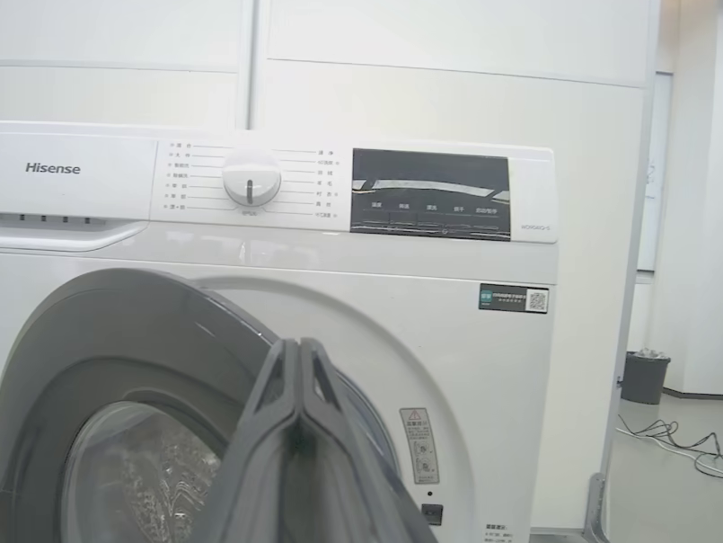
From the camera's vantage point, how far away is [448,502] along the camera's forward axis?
1.426 feet

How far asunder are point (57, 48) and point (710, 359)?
3526 mm

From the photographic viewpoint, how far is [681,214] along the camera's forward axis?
2937 mm

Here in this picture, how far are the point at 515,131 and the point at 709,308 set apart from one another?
8.262ft

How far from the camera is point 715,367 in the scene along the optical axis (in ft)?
9.434

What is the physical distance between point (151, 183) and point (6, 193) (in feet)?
0.427

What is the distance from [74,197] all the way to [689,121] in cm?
344.9

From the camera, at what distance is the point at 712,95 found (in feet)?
9.139

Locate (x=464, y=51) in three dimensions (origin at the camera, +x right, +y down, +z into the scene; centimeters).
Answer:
(22.1, -48.0, 101.1)

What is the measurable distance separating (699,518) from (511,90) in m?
1.413

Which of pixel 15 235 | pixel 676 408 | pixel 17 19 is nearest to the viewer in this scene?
pixel 15 235

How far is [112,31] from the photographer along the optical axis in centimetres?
91.6

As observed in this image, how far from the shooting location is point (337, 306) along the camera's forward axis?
39.3 cm

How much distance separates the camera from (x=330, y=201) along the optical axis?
39.1cm

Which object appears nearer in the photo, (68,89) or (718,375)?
(68,89)

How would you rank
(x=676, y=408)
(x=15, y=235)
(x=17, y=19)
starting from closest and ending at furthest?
(x=15, y=235) → (x=17, y=19) → (x=676, y=408)

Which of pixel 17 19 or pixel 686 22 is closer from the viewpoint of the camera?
pixel 17 19

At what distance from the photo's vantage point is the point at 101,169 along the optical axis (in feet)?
1.179

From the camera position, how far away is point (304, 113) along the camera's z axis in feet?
3.217

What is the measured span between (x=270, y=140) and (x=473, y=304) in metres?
0.232

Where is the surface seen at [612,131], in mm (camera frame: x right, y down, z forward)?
(560, -316, 1088)

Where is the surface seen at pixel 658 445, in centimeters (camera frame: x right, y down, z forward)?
(128.6, 76.2, 208.3)
